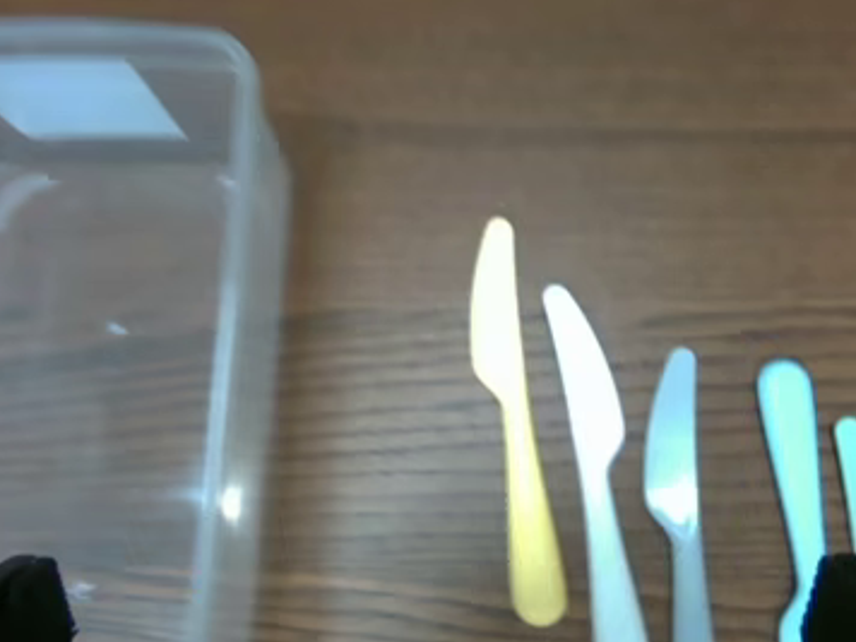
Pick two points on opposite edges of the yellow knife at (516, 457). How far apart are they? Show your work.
True size ≈ 17.3 cm
Endpoints: (483, 233), (541, 626)
Size in pixels = √((541 - 483)² + (626 - 233)²) = 397 px
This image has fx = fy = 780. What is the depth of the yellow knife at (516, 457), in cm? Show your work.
Depth = focal length · true size / size in pixels = 780 · 17.3 / 397 = 34.0 cm
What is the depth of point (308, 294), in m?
0.368
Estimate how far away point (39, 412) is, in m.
0.368
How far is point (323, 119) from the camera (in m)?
0.387
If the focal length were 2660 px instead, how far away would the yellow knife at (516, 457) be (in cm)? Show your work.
Depth = focal length · true size / size in pixels = 2660 · 17.3 / 397 = 115.9 cm
